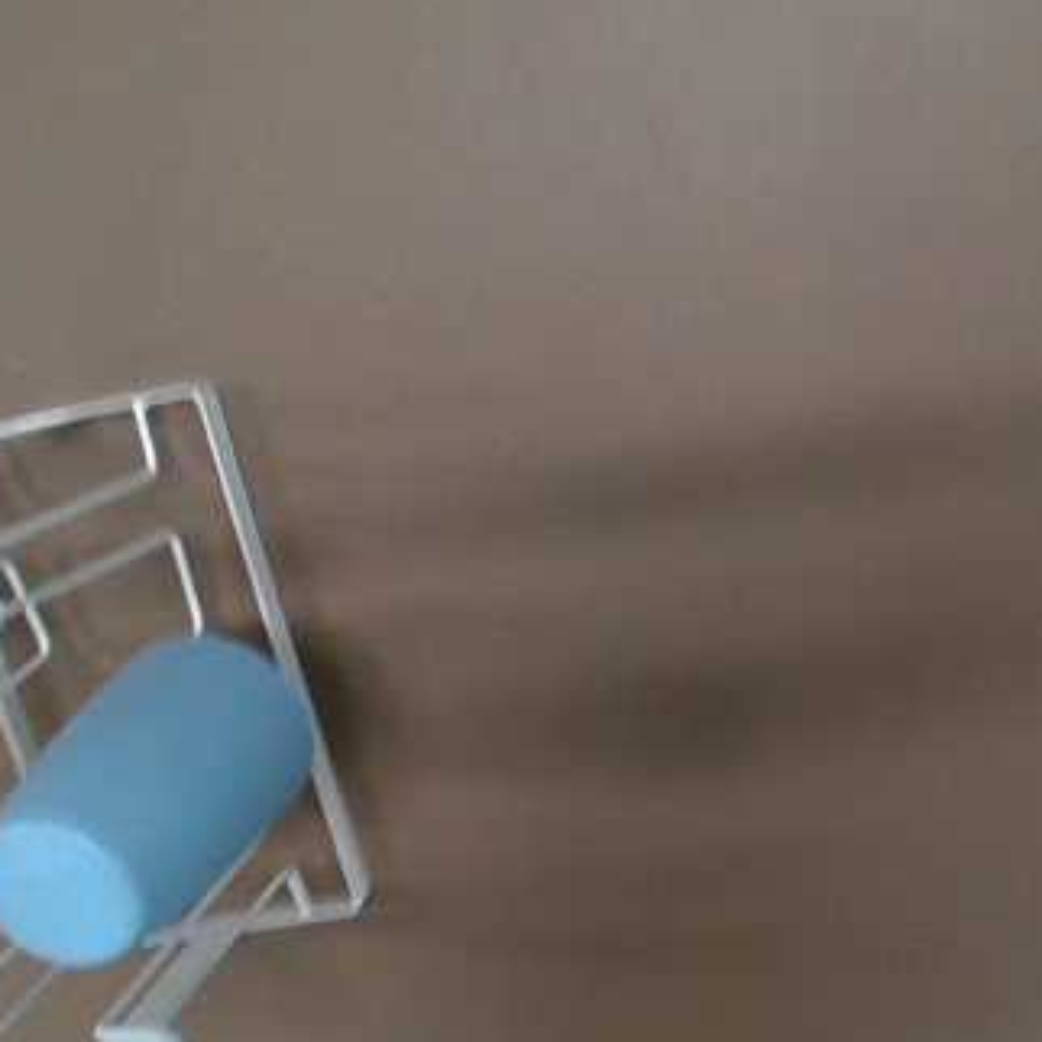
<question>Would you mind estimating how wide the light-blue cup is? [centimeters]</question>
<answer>roughly 7.1 cm</answer>
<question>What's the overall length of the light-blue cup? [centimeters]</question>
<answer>roughly 12.1 cm</answer>
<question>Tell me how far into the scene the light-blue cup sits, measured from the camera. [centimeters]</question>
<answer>roughly 40.6 cm</answer>
